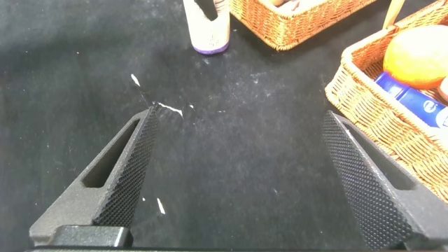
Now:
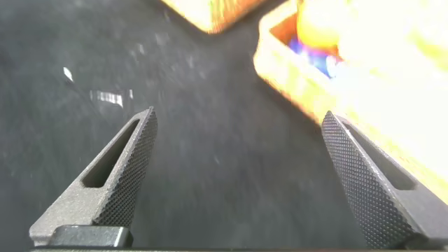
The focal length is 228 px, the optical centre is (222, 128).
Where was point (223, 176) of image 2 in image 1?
[282, 209]
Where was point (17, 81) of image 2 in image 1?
[91, 81]
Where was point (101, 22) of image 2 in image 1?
[171, 32]
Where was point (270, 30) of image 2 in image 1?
[352, 53]
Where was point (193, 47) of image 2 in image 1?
[259, 63]
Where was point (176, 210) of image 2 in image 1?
[227, 239]
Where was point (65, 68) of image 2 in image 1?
[132, 74]
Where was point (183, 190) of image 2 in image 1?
[236, 218]
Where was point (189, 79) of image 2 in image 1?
[252, 97]
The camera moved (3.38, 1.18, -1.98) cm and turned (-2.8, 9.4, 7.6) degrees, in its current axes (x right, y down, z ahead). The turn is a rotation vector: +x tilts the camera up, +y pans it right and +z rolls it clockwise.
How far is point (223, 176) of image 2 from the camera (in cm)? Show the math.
Same point in image 1: (282, 209)
Lens distortion: small
Without the rotation = (282, 209) rotated by (2.8, -9.4, -7.6) degrees = (252, 189)
Disparity in x = 252 - 223 = 29 px
Pixels from centre = 252 - 222 = 30 px
Depth = (focal length · move right - pixels from centre · move ahead) / disparity = (228 · 3.38 - 30 · (-1.98)) / 29 = (770.64 - (-59.4)) / 29 = 830.04 / 29 = 28.6 cm
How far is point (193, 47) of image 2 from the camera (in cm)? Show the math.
Same point in image 1: (259, 63)
Lens distortion: small
Without the rotation = (259, 63) rotated by (2.8, -9.4, -7.6) degrees = (212, 50)
Disparity in x = 212 - 193 = 19 px
Pixels from centre = 212 - 222 = -10 px
Depth = (focal length · move right - pixels from centre · move ahead) / disparity = (228 · 3.38 - (-10) · (-1.98)) / 19 = (770.64 - 19.8) / 19 = 750.84 / 19 = 39.5 cm
